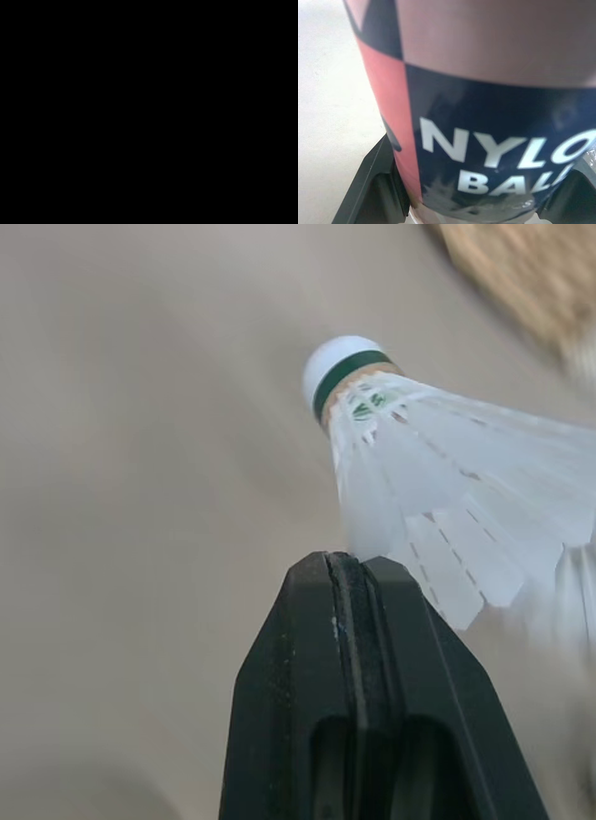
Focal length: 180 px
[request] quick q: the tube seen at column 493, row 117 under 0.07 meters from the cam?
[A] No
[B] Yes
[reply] B
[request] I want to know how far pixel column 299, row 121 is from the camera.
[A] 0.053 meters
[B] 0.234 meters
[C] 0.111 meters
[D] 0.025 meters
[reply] C
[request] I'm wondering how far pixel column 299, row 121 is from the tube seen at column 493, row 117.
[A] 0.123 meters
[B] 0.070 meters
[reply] A
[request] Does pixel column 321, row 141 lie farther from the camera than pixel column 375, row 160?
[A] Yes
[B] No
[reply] A
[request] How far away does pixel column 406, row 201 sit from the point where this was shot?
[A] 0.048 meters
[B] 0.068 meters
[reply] B
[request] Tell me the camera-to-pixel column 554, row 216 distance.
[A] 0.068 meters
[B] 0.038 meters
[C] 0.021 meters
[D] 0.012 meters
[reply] A
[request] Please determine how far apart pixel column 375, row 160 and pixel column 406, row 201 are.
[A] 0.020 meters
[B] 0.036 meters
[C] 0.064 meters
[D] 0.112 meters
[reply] A
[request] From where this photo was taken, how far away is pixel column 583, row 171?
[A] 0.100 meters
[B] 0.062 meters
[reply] B
